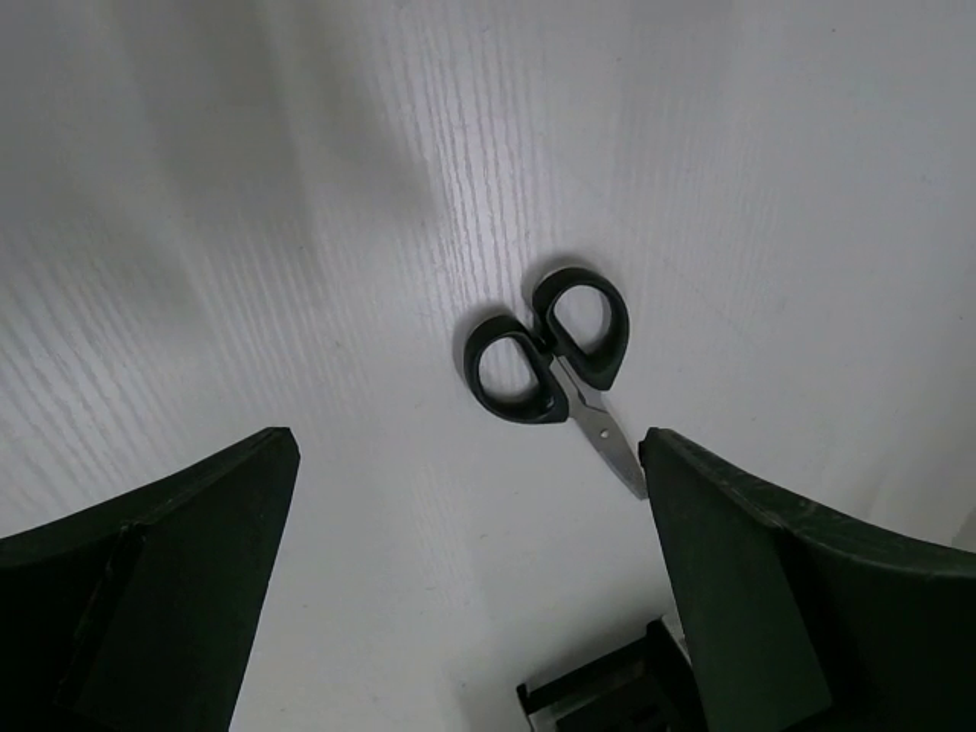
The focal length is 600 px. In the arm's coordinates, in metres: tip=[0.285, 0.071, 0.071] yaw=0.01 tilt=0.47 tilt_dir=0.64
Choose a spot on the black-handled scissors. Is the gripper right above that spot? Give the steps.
Black-handled scissors: pixel (571, 374)
Going straight down, the gripper lands at: (401, 322)
Gap right in the image ≈ 0.064 m
Gap up in the image ≈ -0.037 m
Image right, in the arm's axes = (cos(yaw), sin(yaw)) = (cos(0.01), sin(0.01)) = (1.000, 0.010)
Image up, in the arm's axes = (-sin(yaw), cos(yaw)) = (-0.010, 1.000)
Move = gap right * image right + gap up * image up = 0.064 * (1.000, 0.010) + (-0.037) * (-0.010, 1.000) = (0.064, -0.036) m
Goal = tip + move = (0.285, 0.071) + (0.064, -0.036) = (0.349, 0.035) m
Distance to move = sqrt(0.064^2 + (-0.036)^2) = 0.073 m
Lined up (within 0.02 m)? 0.073 >= 0.02, so no
